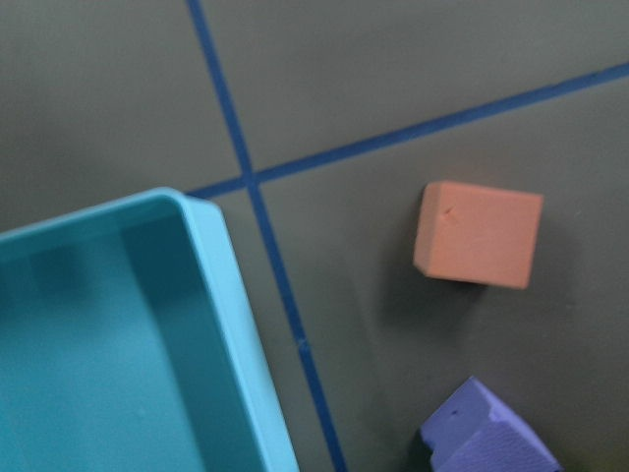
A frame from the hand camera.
Input: What's the range from the camera to the surface at 161,45? Reply in plain English.
Output: The surface at 161,45 is at a depth of 343 millimetres.
Input: Need depth of the surface at 603,68 from the camera. Reply in plain English.
Output: The estimated depth of the surface at 603,68 from the camera is 331 millimetres.
Input: Is the gap between the camera and the surface at 108,399 smaller than 200 millimetres? Write 1 for yes and 0 for no.
Output: 0
Input: The surface at 60,16 is how far from the camera? Reply in plain English.
Output: The range from the camera to the surface at 60,16 is 344 millimetres.
Input: distance from the surface at 324,455 to the surface at 161,45? Reply in plain English.
Output: From the surface at 324,455 to the surface at 161,45 it is 347 millimetres.
Input: Straight-line distance, the surface at 51,277 to the surface at 108,399? Reply in plain English.
Output: Straight-line distance, the surface at 51,277 to the surface at 108,399: 110 millimetres.
Input: need distance the surface at 60,16 to the surface at 598,299
Reply in plain English.
Output: Between the surface at 60,16 and the surface at 598,299, the distance is 463 millimetres.
Input: Range to the surface at 51,277? Reply in plain English.
Output: The camera's distance to the surface at 51,277 comes out to 365 millimetres.
